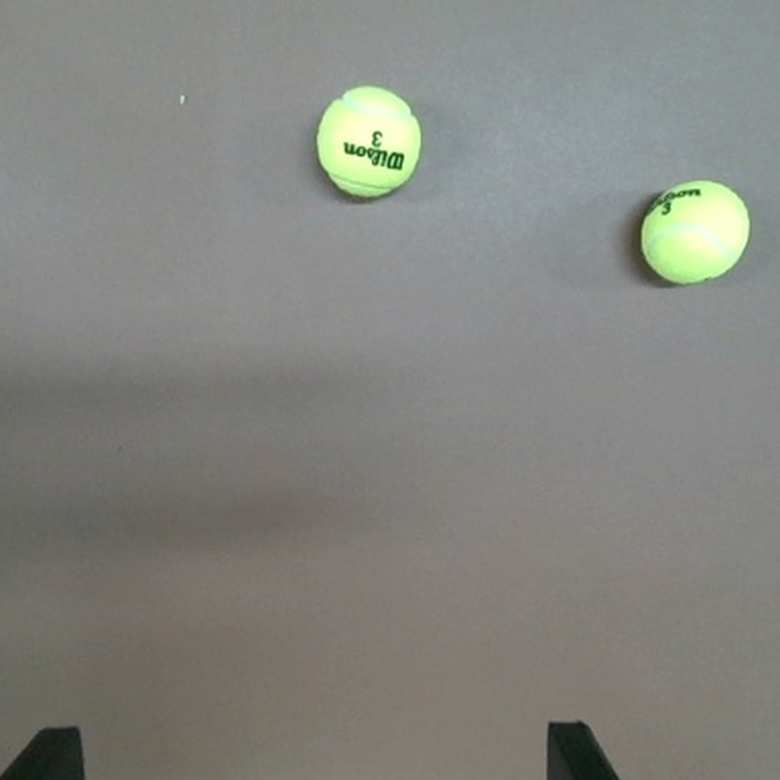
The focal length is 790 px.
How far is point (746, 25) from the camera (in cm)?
52.8
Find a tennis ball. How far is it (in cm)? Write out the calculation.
Location: (370, 135)
Endpoints: (368, 86), (368, 196)
Size in pixels = 196 − 86 = 110 px
Physical size ≈ 6.7 cm
Depth = focal length × physical size ÷ size in pixels = 790 × 6.7 ÷ 110 = 48.1 cm
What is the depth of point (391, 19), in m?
0.533
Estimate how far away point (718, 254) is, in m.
0.513
